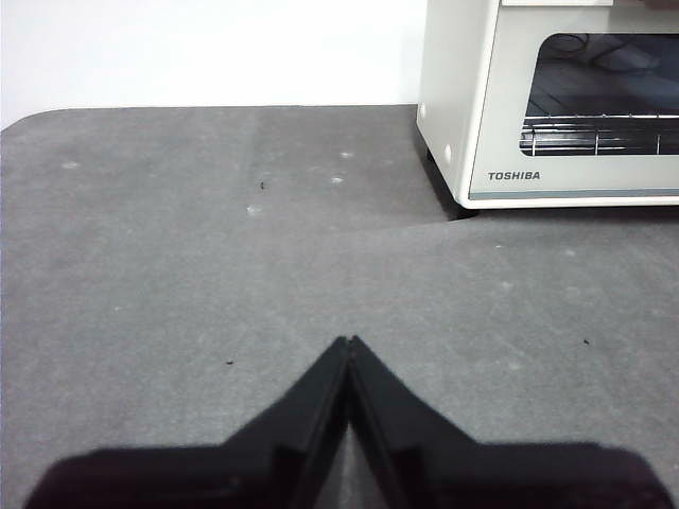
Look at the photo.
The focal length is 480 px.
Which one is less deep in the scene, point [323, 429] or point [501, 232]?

point [323, 429]

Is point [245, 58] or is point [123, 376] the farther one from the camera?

point [245, 58]

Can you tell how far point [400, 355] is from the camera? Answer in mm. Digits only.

288

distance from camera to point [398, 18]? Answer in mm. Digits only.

640

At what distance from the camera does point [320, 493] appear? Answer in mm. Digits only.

87

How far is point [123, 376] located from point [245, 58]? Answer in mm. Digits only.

509

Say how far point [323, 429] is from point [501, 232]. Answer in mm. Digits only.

351

